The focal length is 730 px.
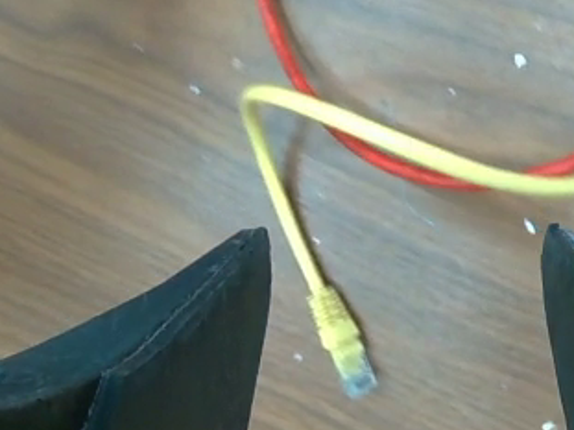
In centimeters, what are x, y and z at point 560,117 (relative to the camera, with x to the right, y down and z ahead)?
(10.5, -3.7, 26.6)

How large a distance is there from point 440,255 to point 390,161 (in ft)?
0.14

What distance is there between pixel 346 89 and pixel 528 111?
7.4cm

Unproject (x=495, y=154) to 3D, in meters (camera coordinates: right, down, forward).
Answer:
(0.081, -0.024, 0.276)

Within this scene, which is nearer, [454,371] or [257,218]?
[454,371]

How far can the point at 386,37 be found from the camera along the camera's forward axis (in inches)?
11.24

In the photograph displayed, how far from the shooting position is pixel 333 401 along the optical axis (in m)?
0.31

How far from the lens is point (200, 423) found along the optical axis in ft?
0.34

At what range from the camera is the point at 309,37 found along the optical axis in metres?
0.30

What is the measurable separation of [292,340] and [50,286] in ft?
0.38

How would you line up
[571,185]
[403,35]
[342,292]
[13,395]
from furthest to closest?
[342,292] > [403,35] > [571,185] > [13,395]

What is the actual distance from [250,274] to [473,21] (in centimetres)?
18.1

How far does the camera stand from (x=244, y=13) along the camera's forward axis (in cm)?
30.5

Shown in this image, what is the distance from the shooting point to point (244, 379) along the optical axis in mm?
131

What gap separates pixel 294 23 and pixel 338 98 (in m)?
0.04

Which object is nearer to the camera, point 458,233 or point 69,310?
point 458,233

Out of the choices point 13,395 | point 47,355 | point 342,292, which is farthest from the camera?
point 342,292

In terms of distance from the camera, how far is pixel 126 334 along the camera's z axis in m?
0.10

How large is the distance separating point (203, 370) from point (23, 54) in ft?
0.91

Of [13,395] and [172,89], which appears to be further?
[172,89]

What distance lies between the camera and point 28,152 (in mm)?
348

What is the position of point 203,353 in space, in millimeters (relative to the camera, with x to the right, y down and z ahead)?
(-11, 19, 106)

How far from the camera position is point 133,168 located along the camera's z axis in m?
0.33
